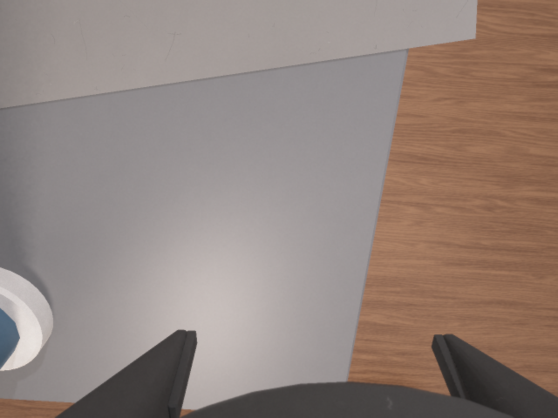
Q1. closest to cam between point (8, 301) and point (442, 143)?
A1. point (8, 301)

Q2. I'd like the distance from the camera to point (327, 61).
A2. approx. 266 millimetres

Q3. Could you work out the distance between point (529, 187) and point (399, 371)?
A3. approx. 719 millimetres

